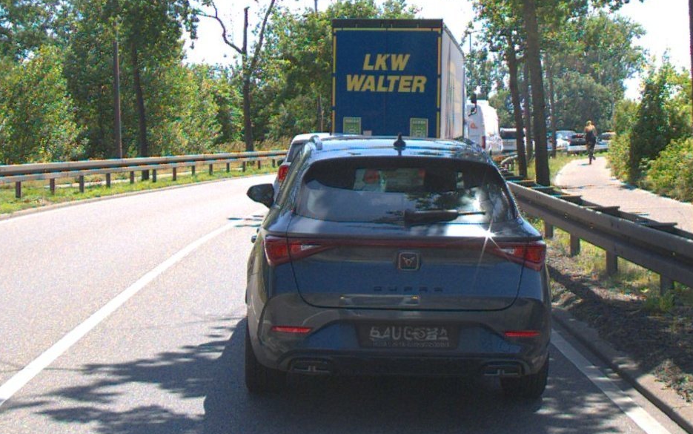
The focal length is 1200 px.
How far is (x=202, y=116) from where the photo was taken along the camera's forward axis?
184 ft

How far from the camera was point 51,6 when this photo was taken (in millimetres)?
58890

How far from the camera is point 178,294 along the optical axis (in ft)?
36.4

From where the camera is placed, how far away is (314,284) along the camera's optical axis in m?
5.96

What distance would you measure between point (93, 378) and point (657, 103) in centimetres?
2512

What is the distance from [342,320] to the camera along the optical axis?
5886 mm

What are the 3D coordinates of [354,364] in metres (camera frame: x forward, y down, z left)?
(6.04, 0.70, -0.04)

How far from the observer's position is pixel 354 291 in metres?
5.92

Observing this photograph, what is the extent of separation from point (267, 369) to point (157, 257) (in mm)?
8101

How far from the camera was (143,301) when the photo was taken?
1060 cm

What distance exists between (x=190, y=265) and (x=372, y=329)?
7.45 m

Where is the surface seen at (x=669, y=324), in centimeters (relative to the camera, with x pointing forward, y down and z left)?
(860, 72, -228)

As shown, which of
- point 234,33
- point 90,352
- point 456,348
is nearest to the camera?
point 456,348

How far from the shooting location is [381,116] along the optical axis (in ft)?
90.6

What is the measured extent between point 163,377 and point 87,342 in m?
1.30

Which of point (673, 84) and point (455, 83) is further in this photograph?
point (673, 84)

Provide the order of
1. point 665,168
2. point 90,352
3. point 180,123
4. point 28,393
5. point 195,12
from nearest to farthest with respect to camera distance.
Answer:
point 28,393, point 90,352, point 665,168, point 195,12, point 180,123

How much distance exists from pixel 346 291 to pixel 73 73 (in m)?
43.5

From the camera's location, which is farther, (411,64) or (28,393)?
(411,64)

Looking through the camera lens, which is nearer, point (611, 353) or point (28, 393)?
point (28, 393)

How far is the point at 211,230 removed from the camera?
59.0 ft

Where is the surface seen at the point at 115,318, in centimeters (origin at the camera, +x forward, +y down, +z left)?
(973, 78, 187)

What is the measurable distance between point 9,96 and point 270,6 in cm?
1242
